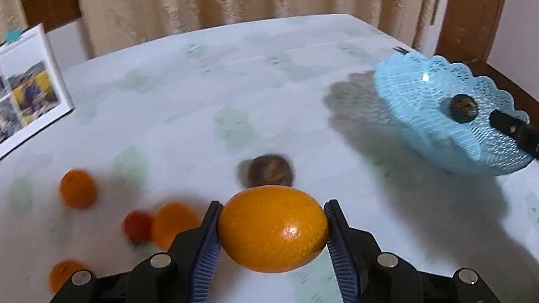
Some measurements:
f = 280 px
Euclidean distance the large orange fruit at (273,228) to the smaller mandarin at (77,189) (centimetres): 20.7
the large orange fruit at (273,228) width (real) (centimetres): 4.2
the smaller mandarin at (77,189) depth from viewpoint (centimetres): 20.2
